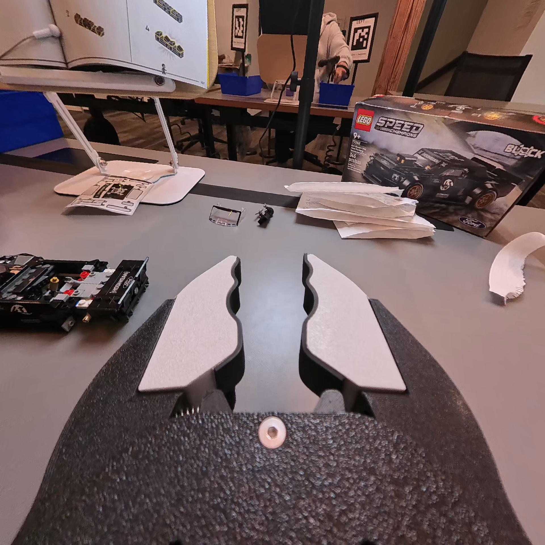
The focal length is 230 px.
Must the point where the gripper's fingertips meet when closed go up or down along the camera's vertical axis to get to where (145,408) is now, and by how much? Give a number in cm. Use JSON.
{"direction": "down", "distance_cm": 4.2}

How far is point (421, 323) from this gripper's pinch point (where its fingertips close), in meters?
0.182

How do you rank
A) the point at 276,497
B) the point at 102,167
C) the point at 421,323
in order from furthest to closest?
the point at 102,167 > the point at 421,323 > the point at 276,497

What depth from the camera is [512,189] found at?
30.0cm

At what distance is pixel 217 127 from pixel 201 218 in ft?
13.804

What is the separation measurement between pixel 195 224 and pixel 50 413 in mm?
251

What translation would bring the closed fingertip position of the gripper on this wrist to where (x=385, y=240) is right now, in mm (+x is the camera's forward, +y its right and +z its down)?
(191, 166, -39)

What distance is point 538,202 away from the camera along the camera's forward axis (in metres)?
2.212

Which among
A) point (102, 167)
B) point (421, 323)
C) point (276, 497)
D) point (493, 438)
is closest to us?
point (276, 497)

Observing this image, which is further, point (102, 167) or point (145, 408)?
point (102, 167)

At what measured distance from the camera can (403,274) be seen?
0.283 meters

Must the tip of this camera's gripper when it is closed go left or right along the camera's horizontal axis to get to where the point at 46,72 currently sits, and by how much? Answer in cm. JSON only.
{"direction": "left", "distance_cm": 27.8}

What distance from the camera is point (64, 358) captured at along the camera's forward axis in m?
0.185

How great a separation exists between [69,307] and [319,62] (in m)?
1.969

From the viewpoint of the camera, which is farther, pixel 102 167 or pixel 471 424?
pixel 102 167

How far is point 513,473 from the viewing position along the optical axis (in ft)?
0.480

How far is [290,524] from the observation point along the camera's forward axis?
0.038m

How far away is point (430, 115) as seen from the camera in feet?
1.046

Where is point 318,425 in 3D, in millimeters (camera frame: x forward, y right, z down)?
(51, 10, 34)

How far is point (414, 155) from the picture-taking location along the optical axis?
1.171ft

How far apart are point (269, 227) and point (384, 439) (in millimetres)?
315

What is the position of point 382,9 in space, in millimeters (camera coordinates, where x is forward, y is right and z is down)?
(3542, 1699, -4069)

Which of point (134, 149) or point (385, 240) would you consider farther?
point (134, 149)

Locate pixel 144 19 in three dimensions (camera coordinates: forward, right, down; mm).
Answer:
(267, -150, -296)

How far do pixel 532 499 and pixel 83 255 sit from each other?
44.1 centimetres

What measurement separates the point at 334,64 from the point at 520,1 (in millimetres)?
3992

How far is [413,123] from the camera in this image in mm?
337
